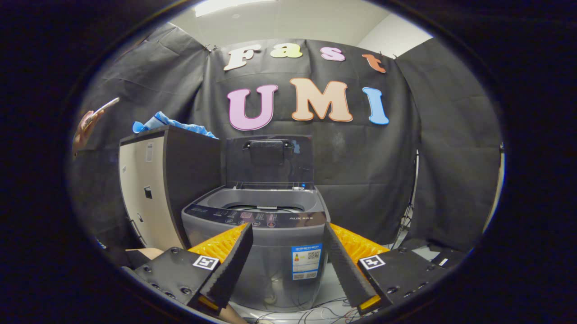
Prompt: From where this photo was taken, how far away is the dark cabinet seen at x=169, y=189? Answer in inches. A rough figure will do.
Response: 10

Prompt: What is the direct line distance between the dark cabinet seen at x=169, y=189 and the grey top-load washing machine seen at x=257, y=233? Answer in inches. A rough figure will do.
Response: 9

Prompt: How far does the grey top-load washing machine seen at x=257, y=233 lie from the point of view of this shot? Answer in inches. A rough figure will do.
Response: 9

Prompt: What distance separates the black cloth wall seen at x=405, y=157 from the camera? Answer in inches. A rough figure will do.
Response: 29

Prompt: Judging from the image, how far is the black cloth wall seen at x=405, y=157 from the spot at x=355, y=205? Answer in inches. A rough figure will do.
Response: 19

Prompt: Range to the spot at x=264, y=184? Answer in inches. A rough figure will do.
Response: 22

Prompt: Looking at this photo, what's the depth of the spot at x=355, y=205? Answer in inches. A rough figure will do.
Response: 29

